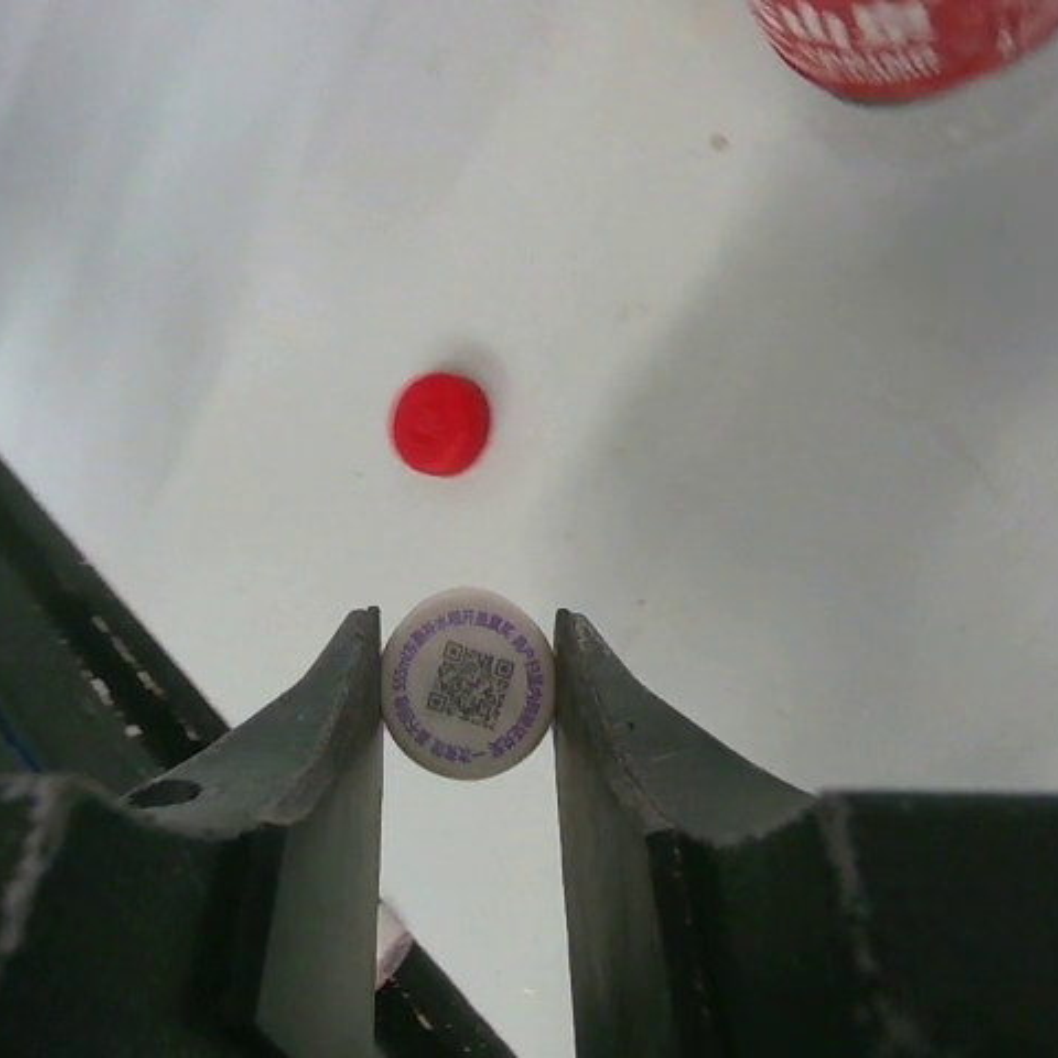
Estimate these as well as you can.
The physical width of the white cap located at x=468, y=666 comes out to 0.024 m.
The width of the red cap located at x=444, y=408 is 0.031 m.
A straight line from the white cap located at x=468, y=666 to the red-label bottle located at x=865, y=49 would be 0.126 m long.
